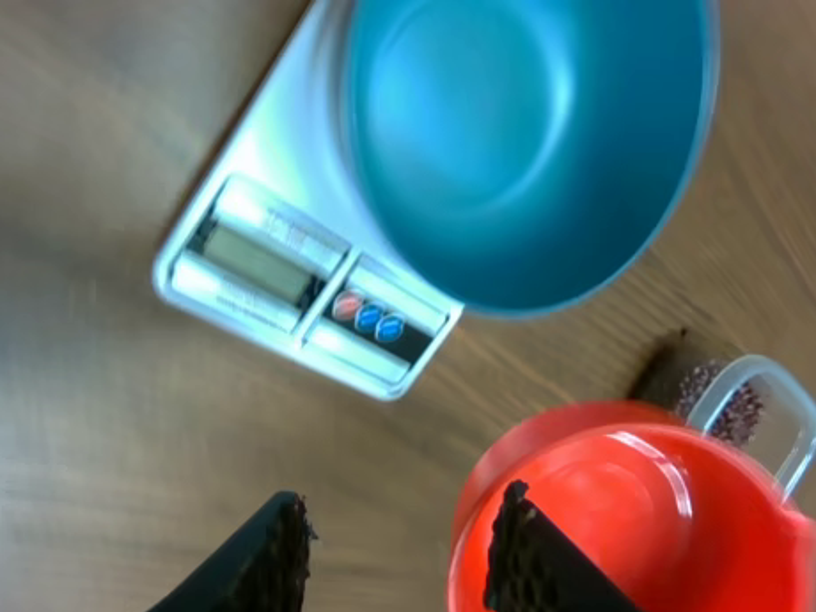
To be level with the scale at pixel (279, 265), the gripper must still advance 0.185 m.
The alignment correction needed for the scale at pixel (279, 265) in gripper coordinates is 0.062 m left and 0.024 m down.
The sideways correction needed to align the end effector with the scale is 0.062 m left.
